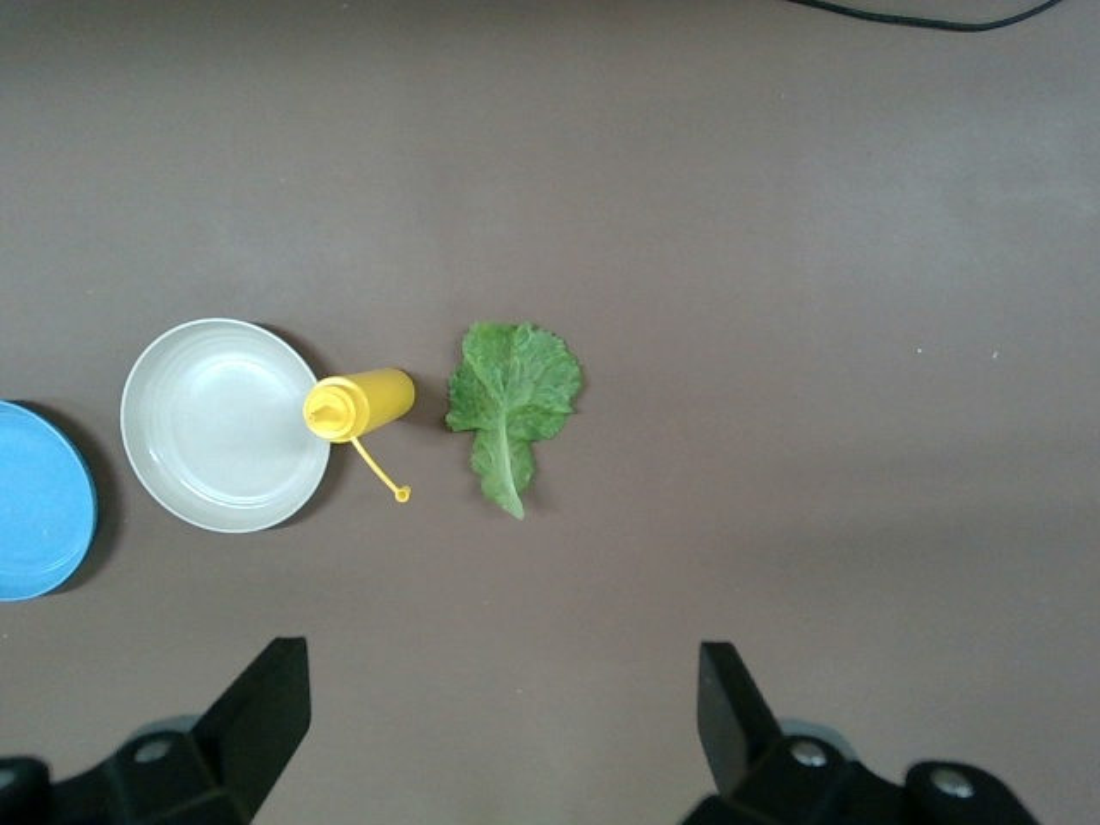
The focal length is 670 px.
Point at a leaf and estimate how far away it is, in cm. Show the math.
Position in the image: (518, 377)
Edge pixels: (474, 468), (539, 330)
Span in the image = √((539 − 474)² + (468 − 330)²) = 153 px
Actual span ≈ 13.7 cm
Distance = focal length × actual span / span in the image = 670 × 13.7 / 153 = 60.0 cm
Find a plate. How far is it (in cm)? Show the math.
Position in the image: (219, 442)
Edge pixels: (200, 319), (244, 531)
Span in the image = √((244 − 200)² + (531 − 319)²) = 217 px
Actual span ≈ 19.8 cm
Distance = focal length × actual span / span in the image = 670 × 19.8 / 217 = 61.1 cm
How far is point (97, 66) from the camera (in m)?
0.588
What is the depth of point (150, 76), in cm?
58.6
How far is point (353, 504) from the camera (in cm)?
63.1
